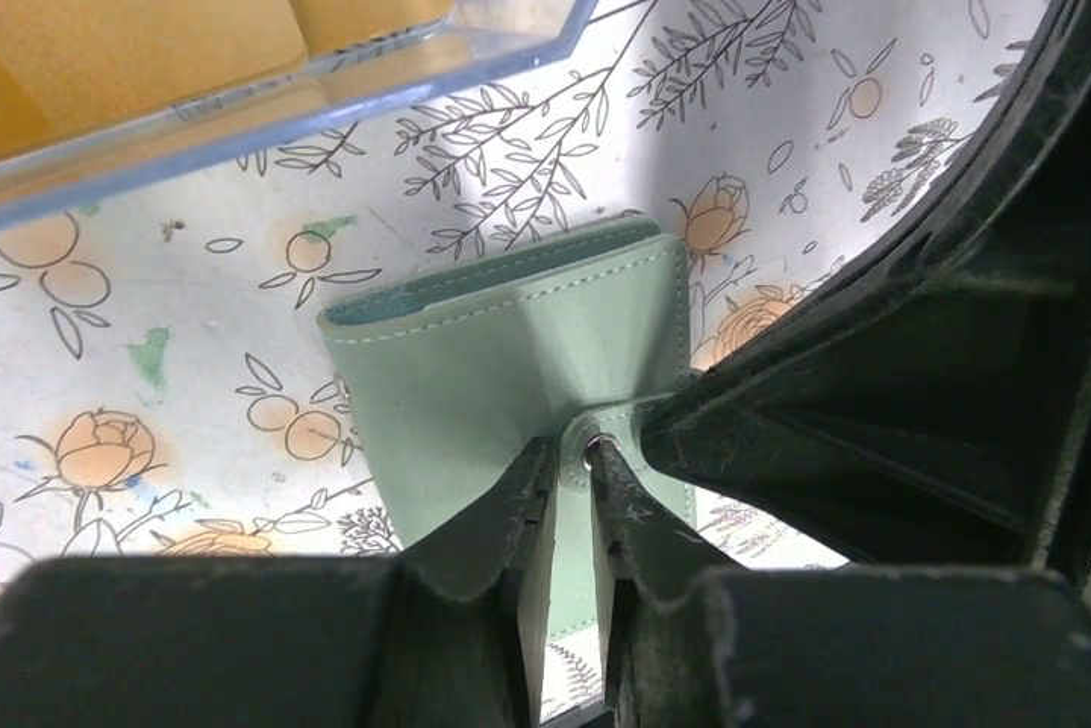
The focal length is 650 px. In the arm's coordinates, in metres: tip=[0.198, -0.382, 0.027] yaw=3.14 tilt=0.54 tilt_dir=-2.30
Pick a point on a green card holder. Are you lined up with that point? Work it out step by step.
Green card holder: at (525, 340)
Where the gripper would land: (567, 449)
Error right in the image ≈ -0.009 m
Error up in the image ≈ 0.028 m
Image right, in the arm's axes = (cos(yaw), sin(yaw)) = (cos(3.14), sin(3.14)) = (-1.000, 0.002)
Image up, in the arm's axes = (-sin(yaw), cos(yaw)) = (-0.002, -1.000)
Move = error right * image right + error up * image up = -0.009 * (-1.000, 0.002) + 0.028 * (-0.002, -1.000) = (0.009, -0.028) m
Goal = tip + move = (0.198, -0.382) + (0.009, -0.028) = (0.207, -0.410) m
Distance to move = sqrt(0.009^2 + (-0.028)^2) = 0.029 m
Lined up (within 0.02 m)? 0.029 >= 0.02, so no
